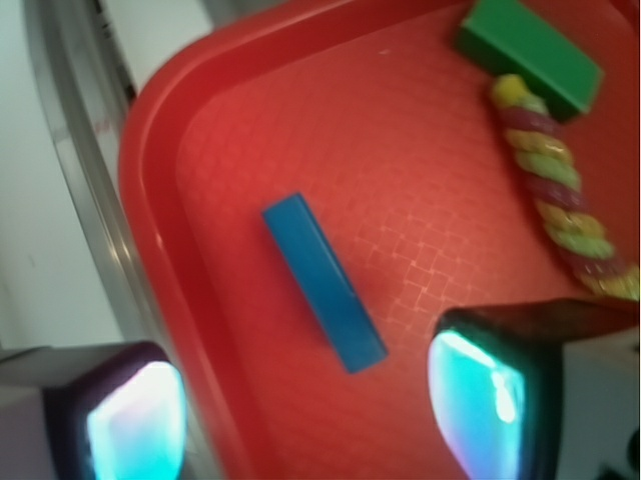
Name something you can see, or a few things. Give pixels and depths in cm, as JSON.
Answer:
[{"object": "solid bright-blue rectangular block", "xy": [324, 283], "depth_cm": 13.0}]

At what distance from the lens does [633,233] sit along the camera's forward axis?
137 mm

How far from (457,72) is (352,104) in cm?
4.9

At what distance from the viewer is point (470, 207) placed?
0.451 feet

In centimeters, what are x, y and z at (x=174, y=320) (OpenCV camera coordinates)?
(-4.8, 2.8, 12.0)

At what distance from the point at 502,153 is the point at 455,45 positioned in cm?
5.2

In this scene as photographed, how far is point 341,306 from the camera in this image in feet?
0.424

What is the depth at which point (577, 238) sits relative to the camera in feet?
0.415

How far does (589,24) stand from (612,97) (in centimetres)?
3.9

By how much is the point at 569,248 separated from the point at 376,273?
8.0 cm

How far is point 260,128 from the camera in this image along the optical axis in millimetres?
139

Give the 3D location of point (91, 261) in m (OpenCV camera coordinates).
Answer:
(-0.091, 0.007, 0.137)

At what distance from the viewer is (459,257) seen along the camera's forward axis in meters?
0.137

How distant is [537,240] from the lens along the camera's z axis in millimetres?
136

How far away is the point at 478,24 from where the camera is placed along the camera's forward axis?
126mm
